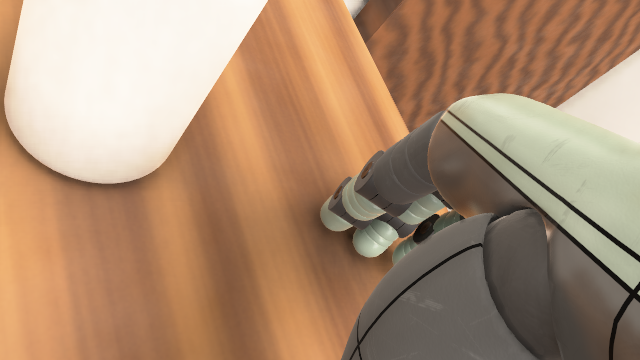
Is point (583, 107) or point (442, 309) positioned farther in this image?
point (583, 107)

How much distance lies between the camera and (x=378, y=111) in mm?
338

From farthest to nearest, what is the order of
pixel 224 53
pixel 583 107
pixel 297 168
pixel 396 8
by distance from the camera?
pixel 583 107
pixel 396 8
pixel 297 168
pixel 224 53

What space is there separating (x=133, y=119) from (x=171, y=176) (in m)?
0.056

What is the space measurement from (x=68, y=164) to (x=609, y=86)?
105.2 centimetres

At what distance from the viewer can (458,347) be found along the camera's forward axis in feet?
0.290

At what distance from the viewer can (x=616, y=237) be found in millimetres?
72

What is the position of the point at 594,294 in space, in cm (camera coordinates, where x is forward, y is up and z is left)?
(7.0, -1.6, -3.9)

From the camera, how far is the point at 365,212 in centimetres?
21.0

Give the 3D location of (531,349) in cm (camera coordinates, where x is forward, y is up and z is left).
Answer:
(8.6, -2.9, -3.7)

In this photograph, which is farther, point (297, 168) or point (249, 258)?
point (297, 168)

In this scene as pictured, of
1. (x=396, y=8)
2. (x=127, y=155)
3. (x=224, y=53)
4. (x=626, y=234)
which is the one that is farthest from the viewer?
(x=396, y=8)

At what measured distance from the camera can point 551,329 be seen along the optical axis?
0.083 meters

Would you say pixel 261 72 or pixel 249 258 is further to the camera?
pixel 261 72

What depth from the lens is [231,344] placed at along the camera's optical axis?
7.60 inches

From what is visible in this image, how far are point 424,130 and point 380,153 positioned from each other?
0.039 meters

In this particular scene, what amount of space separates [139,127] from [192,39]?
44 millimetres

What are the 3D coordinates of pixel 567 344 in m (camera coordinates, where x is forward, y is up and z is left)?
(0.076, -0.025, -0.038)

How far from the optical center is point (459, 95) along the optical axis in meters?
0.798

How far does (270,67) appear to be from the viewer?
0.296 metres

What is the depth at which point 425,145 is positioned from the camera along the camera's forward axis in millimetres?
160

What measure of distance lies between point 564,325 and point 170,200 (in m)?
0.169

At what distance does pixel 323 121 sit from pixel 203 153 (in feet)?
0.290
